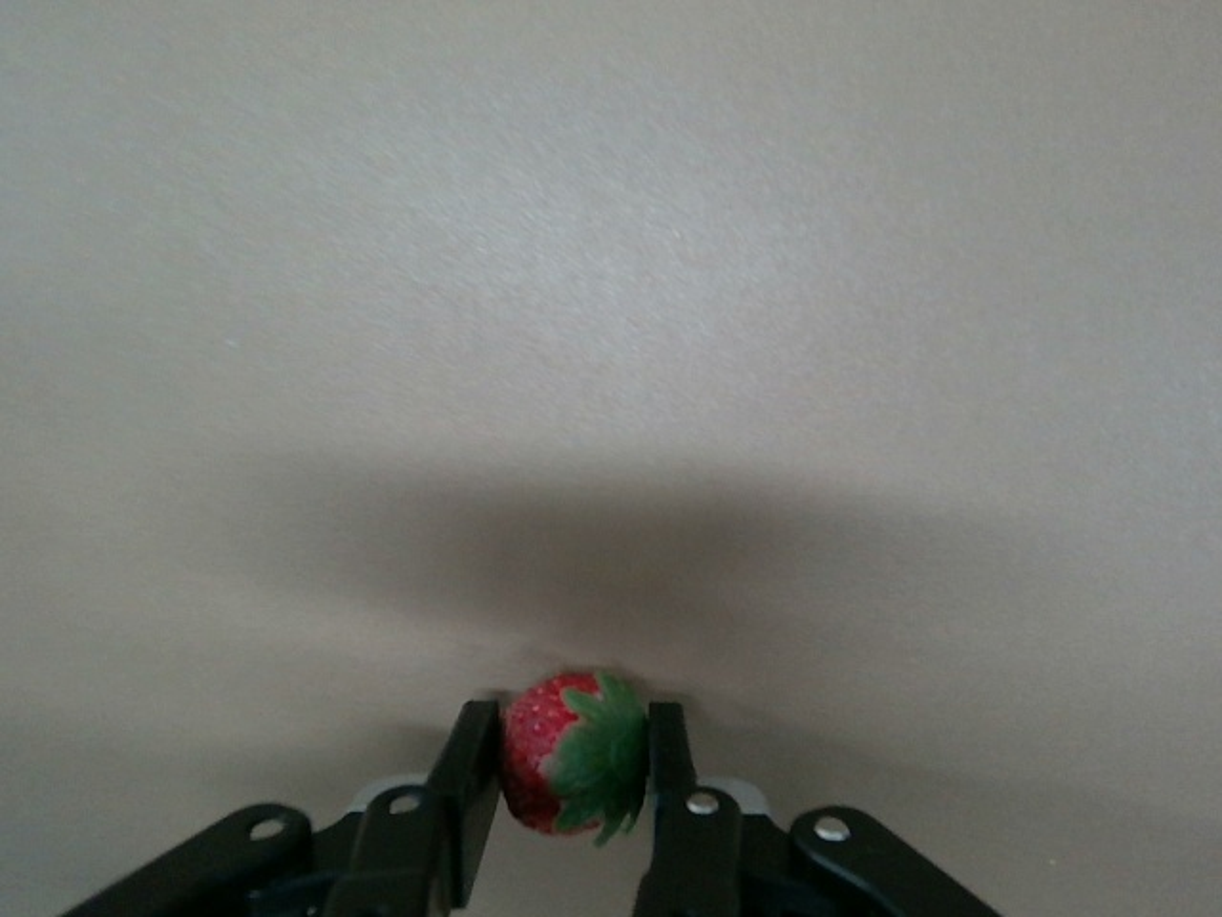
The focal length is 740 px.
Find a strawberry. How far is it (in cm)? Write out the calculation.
Position in the image: (575, 736)
Opposite edges: (573, 673), (573, 831)
Span in the image = 831 - 673 = 158 px
Physical span: about 3.0 cm
Depth = focal length * physical span / span in the image = 740 * 3.0 / 158 = 14.1 cm
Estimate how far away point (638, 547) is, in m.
0.162
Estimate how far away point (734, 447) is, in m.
0.160
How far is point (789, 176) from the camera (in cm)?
15.4
